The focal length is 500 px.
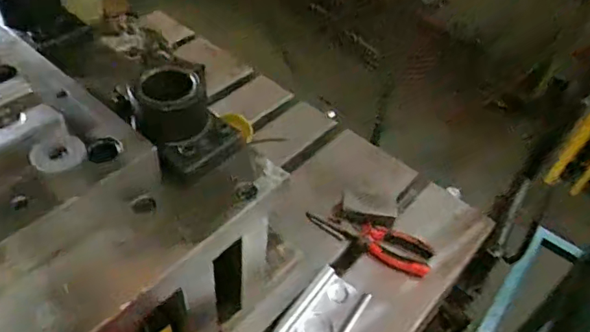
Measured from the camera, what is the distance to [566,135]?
2.763ft

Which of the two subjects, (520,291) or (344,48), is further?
(344,48)

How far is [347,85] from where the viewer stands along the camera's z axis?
1735 millimetres

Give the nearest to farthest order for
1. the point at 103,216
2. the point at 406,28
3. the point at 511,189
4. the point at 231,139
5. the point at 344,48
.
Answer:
the point at 103,216, the point at 231,139, the point at 511,189, the point at 406,28, the point at 344,48

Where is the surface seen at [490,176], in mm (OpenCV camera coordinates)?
(450, 23, 1160)

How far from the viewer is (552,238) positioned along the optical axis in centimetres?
161.0

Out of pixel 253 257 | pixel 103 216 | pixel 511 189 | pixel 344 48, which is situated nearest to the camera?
pixel 103 216

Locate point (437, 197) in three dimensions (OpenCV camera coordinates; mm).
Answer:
(248, 55, 878)

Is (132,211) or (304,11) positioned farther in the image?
(304,11)

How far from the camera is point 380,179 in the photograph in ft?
2.741

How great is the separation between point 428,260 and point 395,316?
109 mm

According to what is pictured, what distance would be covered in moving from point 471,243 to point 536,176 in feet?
0.763

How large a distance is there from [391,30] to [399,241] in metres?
0.879

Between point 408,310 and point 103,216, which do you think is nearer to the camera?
point 103,216

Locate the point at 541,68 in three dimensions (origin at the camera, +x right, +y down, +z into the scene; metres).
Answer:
(0.475, -0.188, 0.972)

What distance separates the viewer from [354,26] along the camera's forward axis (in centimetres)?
158.2

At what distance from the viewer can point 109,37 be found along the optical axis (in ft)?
3.231

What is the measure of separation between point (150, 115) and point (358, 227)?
1.292 ft

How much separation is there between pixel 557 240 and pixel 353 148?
1087 mm

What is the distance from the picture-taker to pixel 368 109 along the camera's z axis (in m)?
1.731

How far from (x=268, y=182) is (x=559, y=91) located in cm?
62.5

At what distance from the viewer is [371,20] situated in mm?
1518

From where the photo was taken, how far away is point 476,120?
1.157 metres
